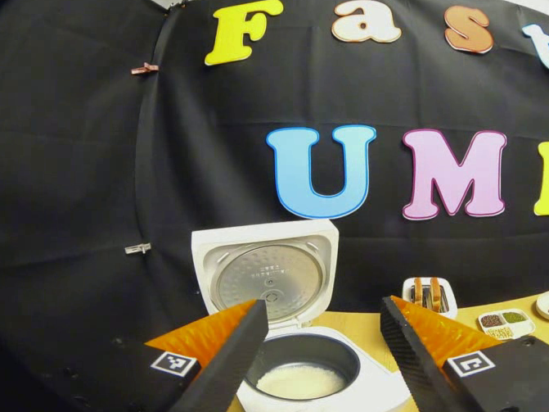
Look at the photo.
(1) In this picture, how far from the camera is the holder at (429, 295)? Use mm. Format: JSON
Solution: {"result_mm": 473}
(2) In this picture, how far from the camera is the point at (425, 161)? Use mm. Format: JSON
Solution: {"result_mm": 656}
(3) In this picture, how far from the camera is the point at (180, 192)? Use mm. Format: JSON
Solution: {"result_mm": 883}
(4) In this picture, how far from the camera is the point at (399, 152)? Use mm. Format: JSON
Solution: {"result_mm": 682}
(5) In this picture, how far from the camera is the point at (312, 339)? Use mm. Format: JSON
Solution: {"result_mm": 444}
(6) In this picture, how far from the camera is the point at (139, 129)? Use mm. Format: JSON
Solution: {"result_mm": 864}
